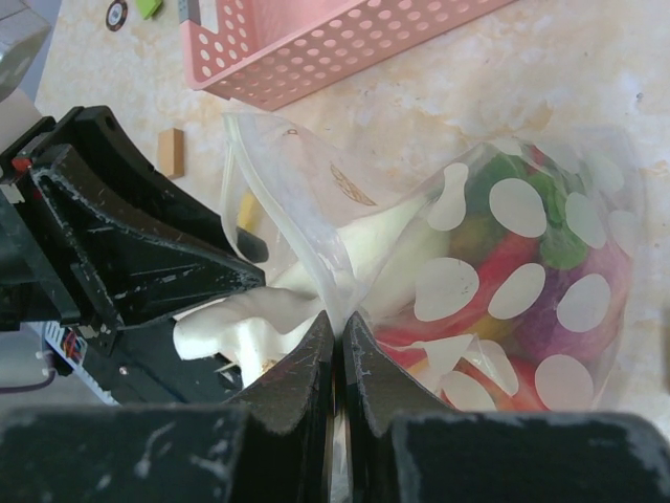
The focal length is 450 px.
Question: What's the range from the camera to pixel (485, 285), in inches? No need to be exact.
Answer: 8 in

Question: Taking depth into account, what's the distance between pixel (148, 223) and pixel (418, 399), in inches? No need to be exact.
Answer: 7 in

Question: Which is the more faraway one, pixel (51, 277) or pixel (111, 66)?
Answer: pixel (111, 66)

Question: Find out if pixel (531, 227) is farther than 5 in from the camera
Yes or no?
Answer: yes

Question: depth of pixel (36, 167)
Answer in inches. No need to be exact.
Answer: 8 in

